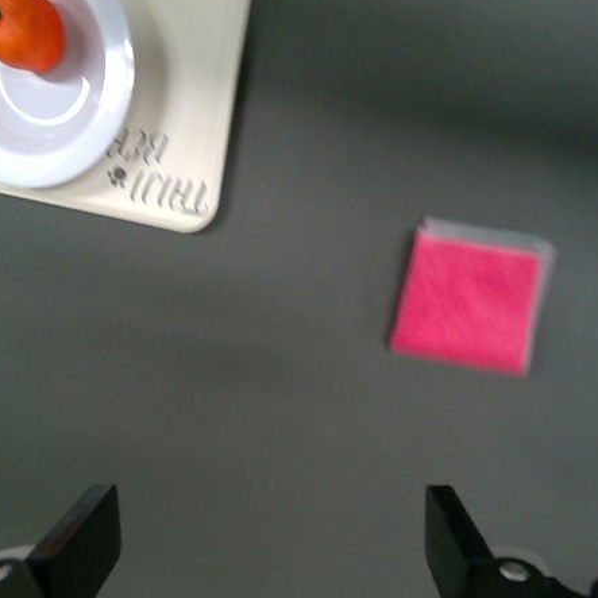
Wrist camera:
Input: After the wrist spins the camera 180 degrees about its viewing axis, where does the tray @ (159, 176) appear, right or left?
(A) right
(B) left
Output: A
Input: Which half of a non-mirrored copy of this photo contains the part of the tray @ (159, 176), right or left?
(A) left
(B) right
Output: A
